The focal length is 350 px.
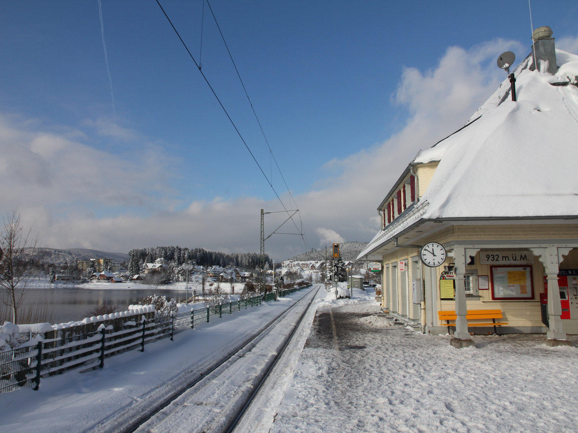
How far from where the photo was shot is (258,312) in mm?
23766

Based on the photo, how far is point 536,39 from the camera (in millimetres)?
17656

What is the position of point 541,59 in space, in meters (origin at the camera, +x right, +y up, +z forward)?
(11.94, 7.42, 17.12)

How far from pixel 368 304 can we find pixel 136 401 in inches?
1110

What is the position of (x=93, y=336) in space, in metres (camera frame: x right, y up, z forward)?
(-4.66, -2.87, 8.32)

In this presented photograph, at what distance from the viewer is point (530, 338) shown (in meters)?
11.8

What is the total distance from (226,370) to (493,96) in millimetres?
19237

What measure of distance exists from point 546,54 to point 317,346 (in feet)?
56.4

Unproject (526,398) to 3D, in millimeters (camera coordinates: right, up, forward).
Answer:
(4097, -3158, 6248)

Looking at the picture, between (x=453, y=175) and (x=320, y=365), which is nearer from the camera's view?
(x=320, y=365)

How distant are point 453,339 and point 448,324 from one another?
7.28 feet

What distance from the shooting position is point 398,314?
18043 millimetres

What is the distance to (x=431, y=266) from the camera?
36.2 ft

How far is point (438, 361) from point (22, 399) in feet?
29.3

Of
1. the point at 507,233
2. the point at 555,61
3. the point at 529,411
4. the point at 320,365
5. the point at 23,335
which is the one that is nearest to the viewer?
the point at 529,411

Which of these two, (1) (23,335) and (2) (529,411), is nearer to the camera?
(2) (529,411)

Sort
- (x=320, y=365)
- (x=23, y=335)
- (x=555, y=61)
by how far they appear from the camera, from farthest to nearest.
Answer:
(x=555, y=61) > (x=320, y=365) > (x=23, y=335)

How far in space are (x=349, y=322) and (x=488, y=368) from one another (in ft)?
33.3

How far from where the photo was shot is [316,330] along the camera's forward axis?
1570cm

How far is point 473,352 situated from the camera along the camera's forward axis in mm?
9864

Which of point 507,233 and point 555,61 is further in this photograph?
point 555,61

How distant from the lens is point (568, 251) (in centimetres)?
1060

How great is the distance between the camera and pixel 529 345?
1073 centimetres
